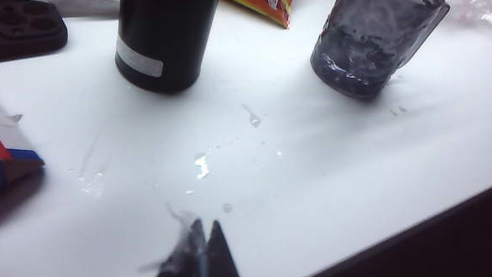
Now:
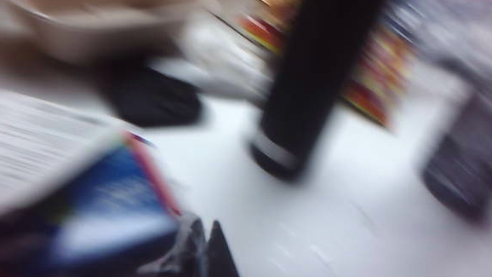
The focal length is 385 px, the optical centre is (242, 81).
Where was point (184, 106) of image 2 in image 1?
[37, 31]
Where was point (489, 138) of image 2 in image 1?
[372, 17]
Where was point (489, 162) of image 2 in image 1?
[376, 42]
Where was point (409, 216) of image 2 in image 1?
[302, 109]
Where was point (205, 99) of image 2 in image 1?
[70, 19]
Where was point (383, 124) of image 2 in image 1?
[282, 24]
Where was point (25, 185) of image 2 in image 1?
out of view
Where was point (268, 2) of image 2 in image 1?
out of view
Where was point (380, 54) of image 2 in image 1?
out of view
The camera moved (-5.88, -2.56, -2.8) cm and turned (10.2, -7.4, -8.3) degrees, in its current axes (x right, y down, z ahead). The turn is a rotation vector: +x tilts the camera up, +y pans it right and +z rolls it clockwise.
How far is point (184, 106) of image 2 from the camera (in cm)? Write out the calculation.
Match in image 1: (37, 31)
Lens distortion: small
Without the rotation = (37, 31) rotated by (-10.2, 7.4, 8.3) degrees = (103, 77)
Parallax in x = 103 - 184 = -81 px
Pixels from centre = 103 - 242 = -139 px
Depth = (focal length * move right - pixels from centre * move ahead) / parallax = (385 * (-5.88) - (-139) * (-2.8)) / (-81) = (-2263.8 - 389.2) / (-81) = -2653 / (-81) = 32.8 cm
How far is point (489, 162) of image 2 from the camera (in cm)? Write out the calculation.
Match in image 1: (376, 42)
Lens distortion: small
Without the rotation = (376, 42) rotated by (-10.2, 7.4, 8.3) degrees = (435, 135)
Parallax in x = 435 - 489 = -54 px
Pixels from centre = 435 - 242 = 193 px
Depth = (focal length * move right - pixels from centre * move ahead) / parallax = (385 * (-5.88) - 193 * (-2.8)) / (-54) = (-2263.8 - (-540.4)) / (-54) = -1723.4 / (-54) = 31.9 cm
